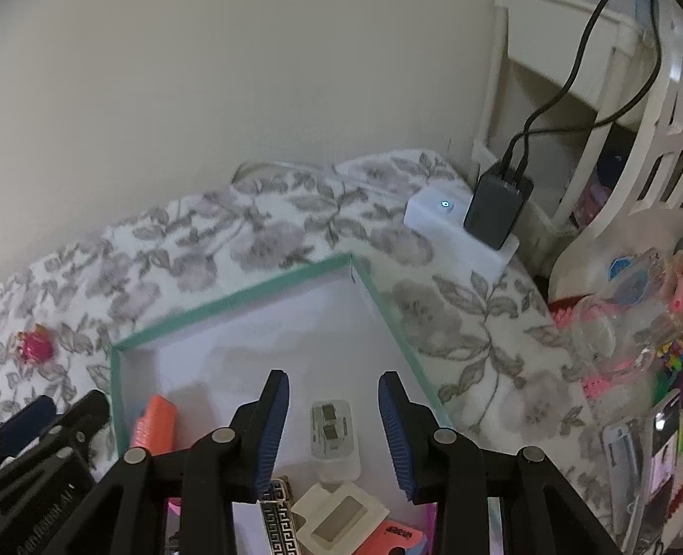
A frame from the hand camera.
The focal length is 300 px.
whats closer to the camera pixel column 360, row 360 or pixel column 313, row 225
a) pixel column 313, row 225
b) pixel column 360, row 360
b)
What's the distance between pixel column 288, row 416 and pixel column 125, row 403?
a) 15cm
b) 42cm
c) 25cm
a)
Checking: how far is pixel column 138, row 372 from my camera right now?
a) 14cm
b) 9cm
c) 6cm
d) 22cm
d)
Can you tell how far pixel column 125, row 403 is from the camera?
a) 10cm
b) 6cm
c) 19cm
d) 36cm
c)
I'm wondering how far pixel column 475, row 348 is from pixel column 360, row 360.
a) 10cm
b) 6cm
a)
